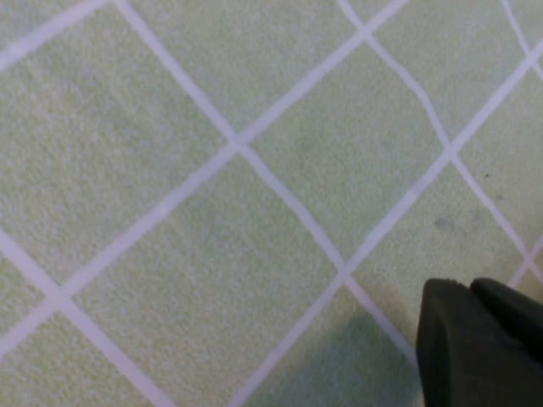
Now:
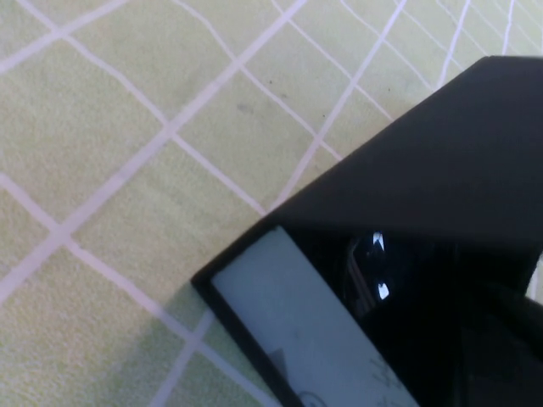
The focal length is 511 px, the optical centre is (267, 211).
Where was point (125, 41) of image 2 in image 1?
[315, 147]
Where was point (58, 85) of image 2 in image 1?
[227, 231]
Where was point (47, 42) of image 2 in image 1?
[222, 166]
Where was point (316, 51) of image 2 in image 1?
out of view
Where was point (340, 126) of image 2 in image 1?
out of view
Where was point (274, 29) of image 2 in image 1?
[511, 84]
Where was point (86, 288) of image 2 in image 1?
out of view
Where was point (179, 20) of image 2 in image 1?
[388, 96]
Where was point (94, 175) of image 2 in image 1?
[250, 357]
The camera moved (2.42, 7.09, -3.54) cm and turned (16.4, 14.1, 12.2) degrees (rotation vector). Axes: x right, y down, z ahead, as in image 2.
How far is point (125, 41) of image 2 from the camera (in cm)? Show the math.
Match in image 1: (315, 147)
Lens distortion: small
Corrected for the turn = (315, 147) rotated by (-16.4, -14.1, -12.2) degrees = (190, 299)
Disparity in y = 299 - 41 = 258 px
Pixels from centre = 299 - 211 = 88 px
Depth = (focal length * move down - pixels from centre * move ahead) / disparity = (511 * 7.09 - 88 * (-3.54)) / 258 = (3622.99 - (-311.52)) / 258 = 3934.51 / 258 = 15.3 cm
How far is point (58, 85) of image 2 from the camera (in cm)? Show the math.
Match in image 1: (227, 231)
Lens distortion: small
Corrected for the turn = (227, 231) rotated by (-16.4, -14.1, -12.2) degrees = (112, 412)
Disparity in y = 412 - 85 = 327 px
Pixels from centre = 412 - 211 = 201 px
Depth = (focal length * move down - pixels from centre * move ahead) / disparity = (511 * 7.09 - 201 * (-3.54)) / 327 = (3622.99 - (-711.54)) / 327 = 4334.53 / 327 = 13.3 cm
